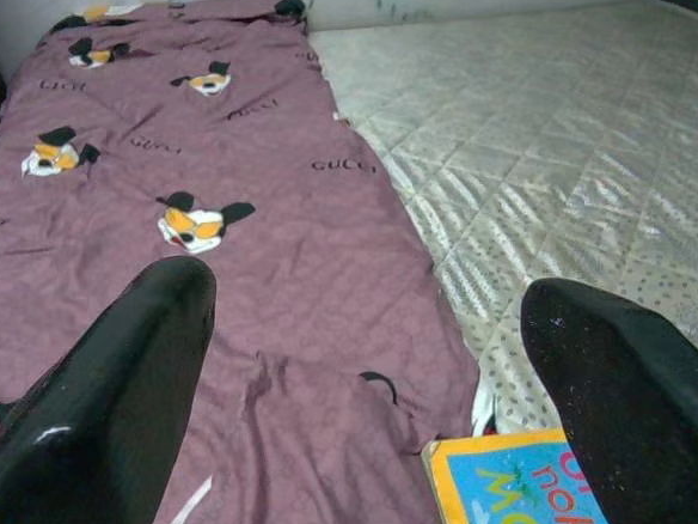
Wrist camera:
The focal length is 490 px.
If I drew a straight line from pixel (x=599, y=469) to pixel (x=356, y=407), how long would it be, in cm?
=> Between pixel (x=599, y=469) and pixel (x=356, y=407), the distance is 31.7 cm.
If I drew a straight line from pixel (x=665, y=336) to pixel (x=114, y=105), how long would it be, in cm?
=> Between pixel (x=665, y=336) and pixel (x=114, y=105), the distance is 99.8 cm.
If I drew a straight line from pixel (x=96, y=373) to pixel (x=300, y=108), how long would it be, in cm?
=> Between pixel (x=96, y=373) and pixel (x=300, y=108), the distance is 86.1 cm.
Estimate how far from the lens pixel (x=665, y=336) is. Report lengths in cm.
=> The z-distance from the camera to pixel (x=665, y=336) is 7.0 cm.
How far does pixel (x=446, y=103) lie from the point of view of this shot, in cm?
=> Pixel (x=446, y=103) lies at roughly 95.6 cm from the camera.
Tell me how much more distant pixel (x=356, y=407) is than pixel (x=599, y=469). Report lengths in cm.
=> Seen from the camera, pixel (x=356, y=407) lies further off than pixel (x=599, y=469) by about 30.4 cm.
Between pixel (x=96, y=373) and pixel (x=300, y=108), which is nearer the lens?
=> Of pixel (x=300, y=108) and pixel (x=96, y=373), the one in front from the camera's view is pixel (x=96, y=373).
